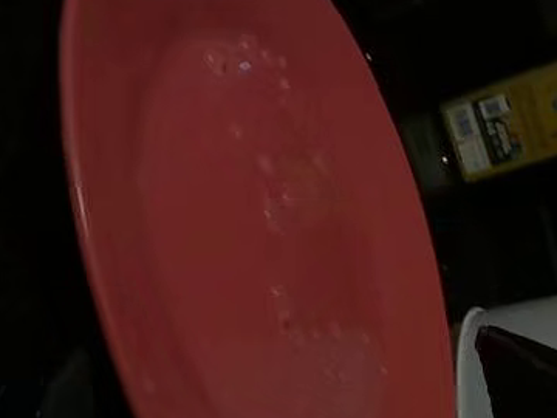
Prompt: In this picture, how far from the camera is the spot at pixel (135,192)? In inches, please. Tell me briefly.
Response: 5.5 inches, roughly.

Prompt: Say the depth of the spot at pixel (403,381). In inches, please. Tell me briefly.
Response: I'd say 9.4 inches.

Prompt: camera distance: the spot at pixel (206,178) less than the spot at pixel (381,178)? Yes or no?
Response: Yes

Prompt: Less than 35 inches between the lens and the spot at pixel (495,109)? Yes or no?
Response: Yes

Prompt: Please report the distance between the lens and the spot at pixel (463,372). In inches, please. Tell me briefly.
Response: Looks like 11.5 inches.

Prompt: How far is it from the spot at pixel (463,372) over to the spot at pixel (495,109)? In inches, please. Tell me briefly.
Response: About 9.6 inches, straight-line.

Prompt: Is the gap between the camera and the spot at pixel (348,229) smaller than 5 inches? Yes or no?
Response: No

